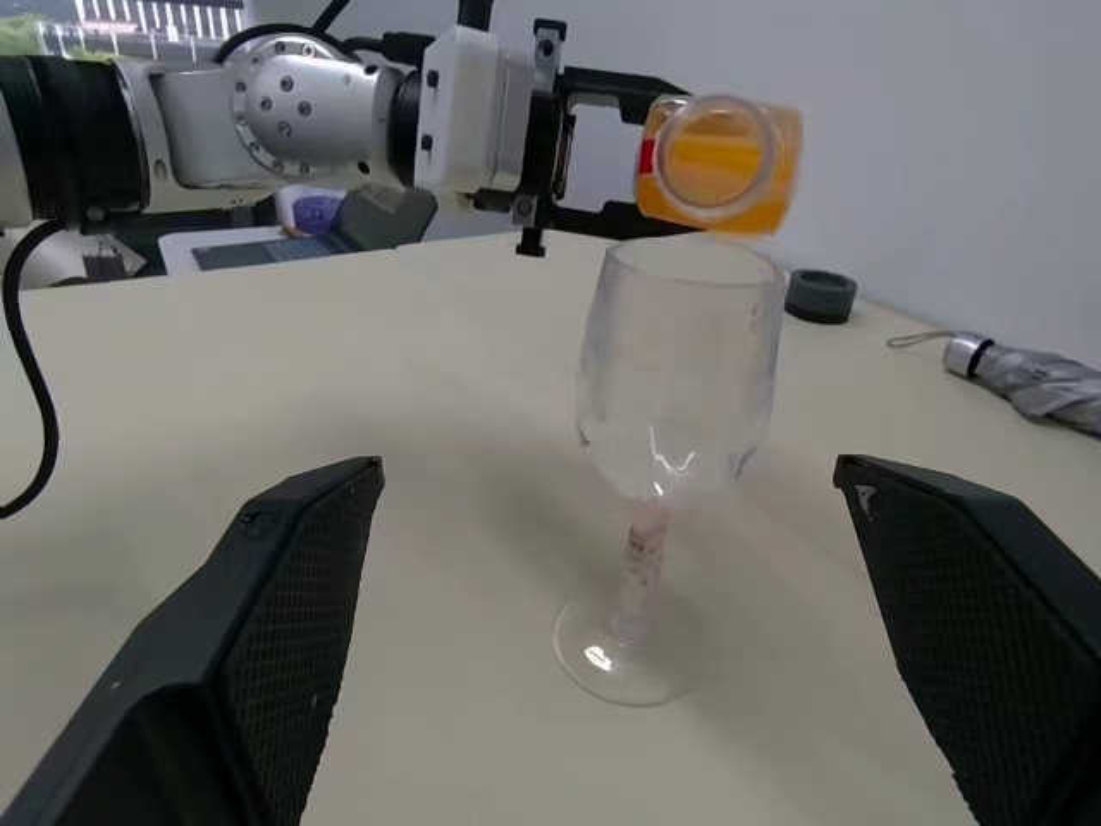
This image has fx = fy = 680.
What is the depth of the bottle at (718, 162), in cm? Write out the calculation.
Actual size ≈ 5.4 cm
Edges: (641, 150), (797, 175)
Size in the image = √((797 - 641)² + (175 - 150)²) = 158 px
Distance from the camera = focal length · actual size / size in the image = 680 · 5.4 / 158 = 23.2 cm
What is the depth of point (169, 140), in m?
0.273
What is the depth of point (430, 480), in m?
0.393
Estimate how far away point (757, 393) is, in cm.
21.8
